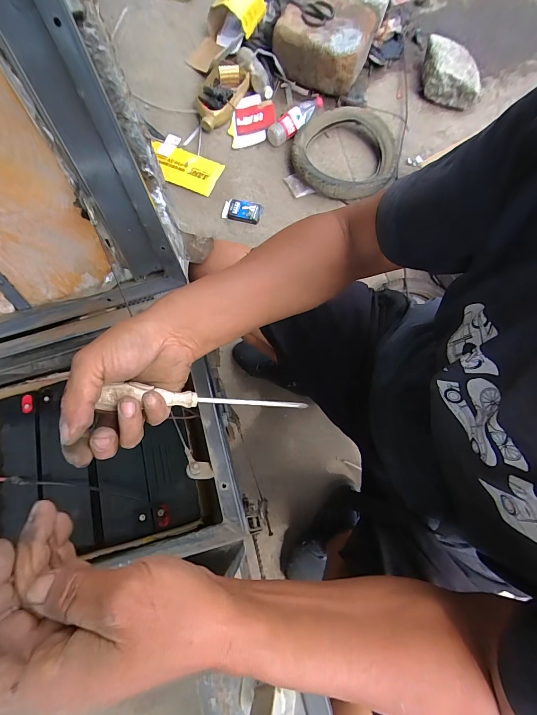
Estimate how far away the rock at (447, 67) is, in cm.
108.5
